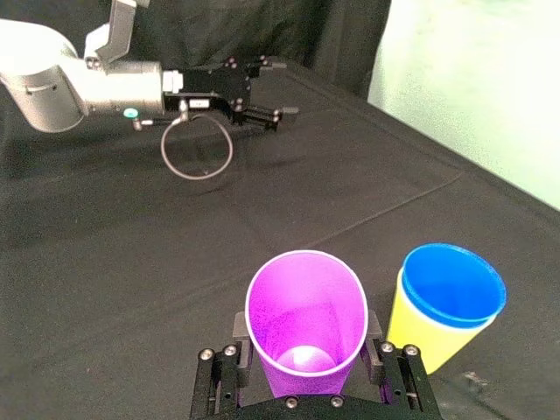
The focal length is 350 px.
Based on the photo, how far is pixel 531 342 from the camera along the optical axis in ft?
0.96

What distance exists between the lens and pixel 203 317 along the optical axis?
1.000ft

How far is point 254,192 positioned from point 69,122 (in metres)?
0.22

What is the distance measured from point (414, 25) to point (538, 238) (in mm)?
647

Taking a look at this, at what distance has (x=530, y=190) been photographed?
697 millimetres

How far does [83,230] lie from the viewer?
1.252 ft

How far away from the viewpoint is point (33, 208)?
0.41m

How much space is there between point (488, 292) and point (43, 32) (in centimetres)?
45.9

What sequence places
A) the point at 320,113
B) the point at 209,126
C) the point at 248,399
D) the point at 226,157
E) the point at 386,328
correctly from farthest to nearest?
1. the point at 320,113
2. the point at 209,126
3. the point at 226,157
4. the point at 386,328
5. the point at 248,399

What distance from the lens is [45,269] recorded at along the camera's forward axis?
33.9 cm

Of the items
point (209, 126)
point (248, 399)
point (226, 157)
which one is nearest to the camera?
point (248, 399)

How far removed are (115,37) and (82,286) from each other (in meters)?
0.23

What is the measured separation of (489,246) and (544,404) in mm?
166

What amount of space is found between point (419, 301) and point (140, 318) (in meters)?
0.23

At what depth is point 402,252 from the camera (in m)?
0.37

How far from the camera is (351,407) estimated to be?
0.385ft

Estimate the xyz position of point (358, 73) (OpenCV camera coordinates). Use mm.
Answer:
(183, -346, 839)

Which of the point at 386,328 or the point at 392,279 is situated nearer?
the point at 386,328

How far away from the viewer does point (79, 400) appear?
0.819 ft

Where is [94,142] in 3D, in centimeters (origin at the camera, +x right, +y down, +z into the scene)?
(-28.8, -11.2, 52.3)

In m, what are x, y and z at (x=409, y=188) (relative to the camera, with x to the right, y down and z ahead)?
(0.166, -0.036, 0.454)

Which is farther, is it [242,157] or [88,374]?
[242,157]

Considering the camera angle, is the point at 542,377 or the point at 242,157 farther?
the point at 242,157
